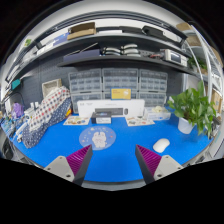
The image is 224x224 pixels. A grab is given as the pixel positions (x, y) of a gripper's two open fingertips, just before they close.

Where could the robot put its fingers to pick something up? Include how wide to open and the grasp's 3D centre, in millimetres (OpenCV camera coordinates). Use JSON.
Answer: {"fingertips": [[155, 142], [166, 149]], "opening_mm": 79, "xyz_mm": [257, 178, 381]}

